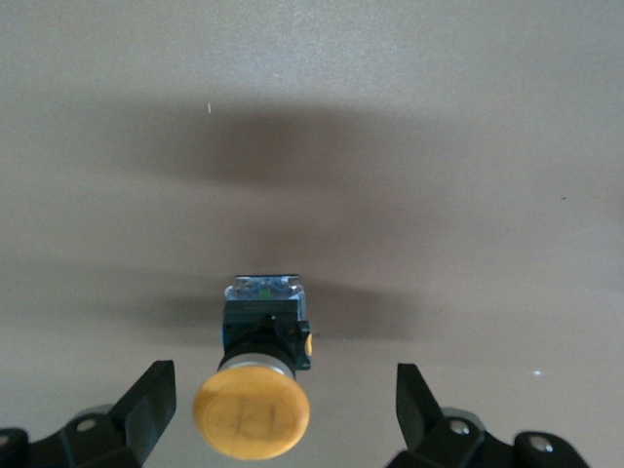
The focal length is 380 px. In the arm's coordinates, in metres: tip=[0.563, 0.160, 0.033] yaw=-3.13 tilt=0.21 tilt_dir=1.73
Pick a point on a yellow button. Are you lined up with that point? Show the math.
Yellow button: at (252, 414)
Going straight down, the gripper lands at: (289, 372)
Offset right in the picture ≈ -0.011 m
Offset up in the picture ≈ 0.015 m, after correcting for the viewing angle (in raw pixels, the point is below the landing spot)
Picture right, in the arm's axes = (cos(yaw), sin(yaw)) = (cos(-3.13), sin(-3.13)) = (-1.000, -0.012)
Picture up, in the arm's axes = (-sin(yaw), cos(yaw)) = (0.012, -1.000)
Move = offset right × picture right + offset up × picture up = -0.011 × (-1.000, -0.012) + 0.015 × (0.012, -1.000) = (0.011, -0.015) m
Target = tip + move = (0.563, 0.160) + (0.011, -0.015) = (0.574, 0.145) m
Length of the move = √(0.011² + (-0.015)²) = 0.019 m
Lined up (within 0.02 m)? 0.019 < 0.02, so yes
